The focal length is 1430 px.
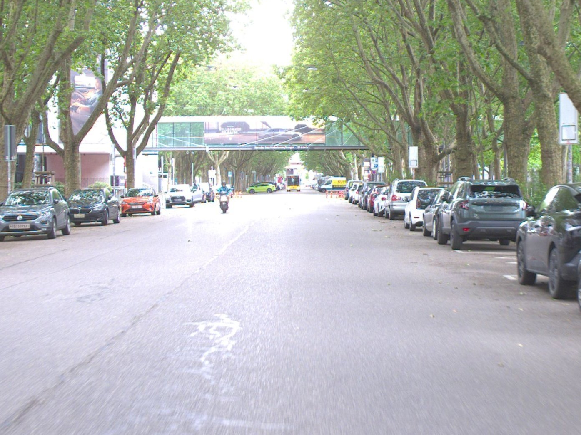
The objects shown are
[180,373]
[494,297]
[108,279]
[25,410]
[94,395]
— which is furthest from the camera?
[108,279]

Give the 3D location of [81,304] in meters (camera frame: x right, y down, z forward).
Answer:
(-2.71, 1.12, 18.53)

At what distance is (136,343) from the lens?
45.8ft

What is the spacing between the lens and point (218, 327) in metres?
15.7

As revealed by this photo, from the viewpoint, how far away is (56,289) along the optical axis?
838 inches

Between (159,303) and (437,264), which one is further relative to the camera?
(437,264)

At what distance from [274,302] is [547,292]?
4.59 metres

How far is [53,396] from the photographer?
10540 millimetres

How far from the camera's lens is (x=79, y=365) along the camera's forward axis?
480 inches

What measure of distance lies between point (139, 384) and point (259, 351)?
2384 mm

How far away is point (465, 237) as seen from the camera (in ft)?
109

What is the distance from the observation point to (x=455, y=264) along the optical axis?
27807 mm

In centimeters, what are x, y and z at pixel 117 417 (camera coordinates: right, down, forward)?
(-116, 134, 963)

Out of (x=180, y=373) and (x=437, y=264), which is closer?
(x=180, y=373)

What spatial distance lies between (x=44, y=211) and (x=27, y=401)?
107 ft

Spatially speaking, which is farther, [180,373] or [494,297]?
[494,297]

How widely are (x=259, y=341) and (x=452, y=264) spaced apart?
14411 mm

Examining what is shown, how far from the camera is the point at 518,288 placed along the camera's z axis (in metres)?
22.1

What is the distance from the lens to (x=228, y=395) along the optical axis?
10567mm

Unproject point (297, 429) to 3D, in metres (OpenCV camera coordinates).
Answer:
(0.05, 1.34, 9.10)

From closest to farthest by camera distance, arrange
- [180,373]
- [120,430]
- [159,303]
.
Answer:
[120,430] → [180,373] → [159,303]

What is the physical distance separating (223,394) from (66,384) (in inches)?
50.5

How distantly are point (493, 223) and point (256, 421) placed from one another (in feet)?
77.4
